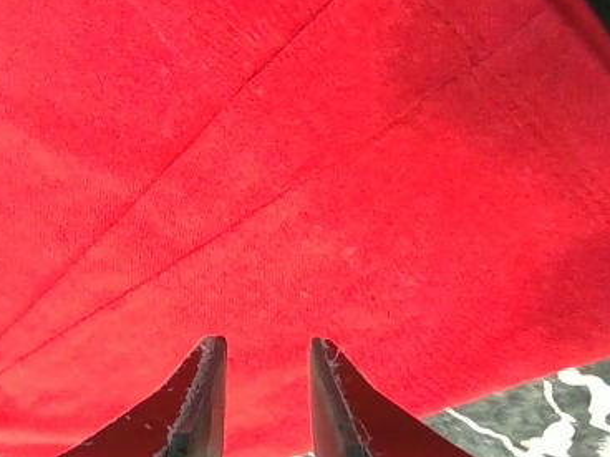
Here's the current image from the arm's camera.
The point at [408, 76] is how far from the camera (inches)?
7.0 inches

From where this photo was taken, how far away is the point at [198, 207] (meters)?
0.232 meters

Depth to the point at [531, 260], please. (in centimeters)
18.6 centimeters

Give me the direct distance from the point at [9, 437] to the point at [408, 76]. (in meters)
0.334 meters

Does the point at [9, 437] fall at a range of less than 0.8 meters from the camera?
yes

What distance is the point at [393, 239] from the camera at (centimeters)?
20.2 centimeters

